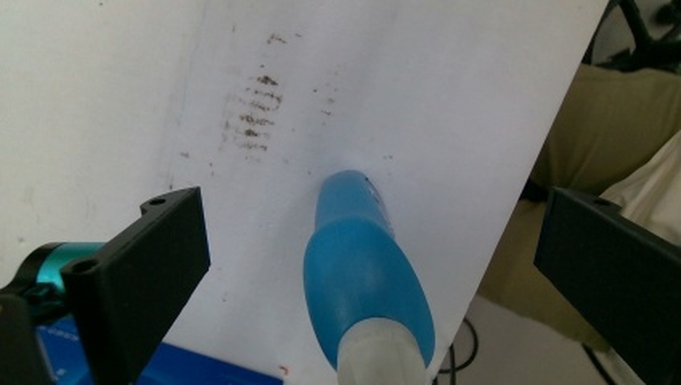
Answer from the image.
Estimate the camera's range to the spot at (211, 316). (Unit: millimetres) Use a full sentence.
The depth of the spot at (211, 316) is 332 millimeters.
Guess how far the bottle located at (365, 278) is from the lens. (Unit: millimetres) Use a full sentence.
The camera sees the bottle located at (365, 278) at a depth of 143 millimeters.
Given the spot at (352, 246) and the spot at (199, 162), return the one farther from the camera. Use a full sentence.
Of the two, the spot at (352, 246) and the spot at (199, 162), the farther is the spot at (199, 162).
The spot at (277, 71) is it farther from camera than the spot at (588, 93)? Return a boolean.
False
From the camera's point of view, is the spot at (346, 151) more than 100 millimeters away? Return a boolean.
True
How far is the spot at (468, 26) from me, looking through this camera (millimetres)? Use a full sentence.
Looking through the camera, the spot at (468, 26) is about 279 millimeters away.
